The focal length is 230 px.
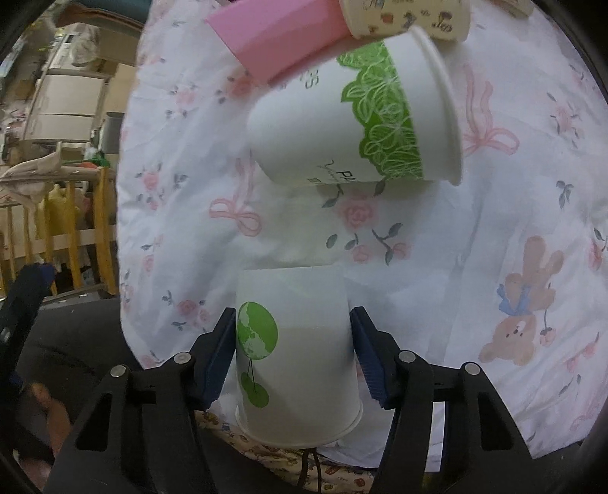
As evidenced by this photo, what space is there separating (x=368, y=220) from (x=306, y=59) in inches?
4.54

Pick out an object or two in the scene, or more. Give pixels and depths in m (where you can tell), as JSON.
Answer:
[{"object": "green leaf band", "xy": [361, 117]}, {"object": "floral bedsheet", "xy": [475, 246], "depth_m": 0.098}]

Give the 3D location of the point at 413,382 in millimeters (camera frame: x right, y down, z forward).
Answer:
(38, 42, 60)

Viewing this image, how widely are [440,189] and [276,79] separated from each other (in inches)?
4.91

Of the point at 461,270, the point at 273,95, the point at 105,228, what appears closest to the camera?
the point at 273,95

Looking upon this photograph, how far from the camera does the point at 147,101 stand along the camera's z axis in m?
0.178

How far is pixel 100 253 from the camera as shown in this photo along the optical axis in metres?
0.970

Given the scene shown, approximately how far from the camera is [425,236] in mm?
112

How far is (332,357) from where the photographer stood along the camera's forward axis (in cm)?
8.8

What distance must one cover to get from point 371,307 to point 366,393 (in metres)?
0.062

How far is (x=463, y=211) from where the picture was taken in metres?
0.099

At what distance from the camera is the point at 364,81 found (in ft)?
0.189

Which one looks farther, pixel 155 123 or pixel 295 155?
pixel 155 123

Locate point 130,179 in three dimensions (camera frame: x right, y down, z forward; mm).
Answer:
(-176, -79, 196)

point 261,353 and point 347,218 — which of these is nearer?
point 261,353

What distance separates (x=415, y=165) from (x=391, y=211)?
2.07 inches

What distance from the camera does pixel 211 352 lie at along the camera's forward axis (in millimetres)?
80

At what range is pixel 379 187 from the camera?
4.75 inches
